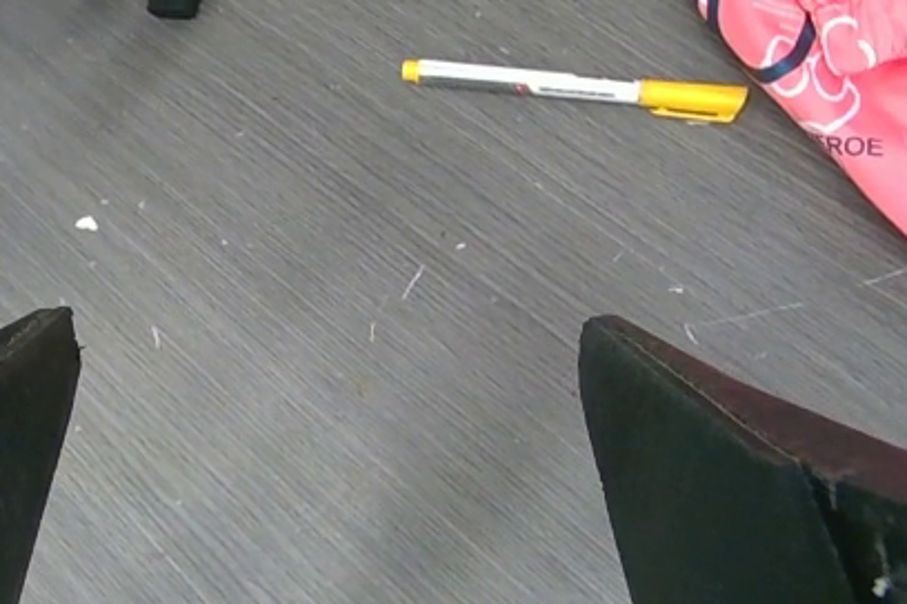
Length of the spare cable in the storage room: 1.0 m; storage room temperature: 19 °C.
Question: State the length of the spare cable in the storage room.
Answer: 1.0 m

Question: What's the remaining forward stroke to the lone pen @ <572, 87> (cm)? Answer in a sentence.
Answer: The approach depth from the fingertips to the lone pen @ <572, 87> is about 19.8 centimetres.

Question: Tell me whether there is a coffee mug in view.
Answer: No, there isn't.

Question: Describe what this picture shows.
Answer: A white and yellow pen lies on a scuffed grey surface beside a pink fabric item with printed lettering, with two dark gripper fingers in the foreground.

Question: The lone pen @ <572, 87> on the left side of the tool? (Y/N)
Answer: N

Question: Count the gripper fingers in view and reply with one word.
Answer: Two

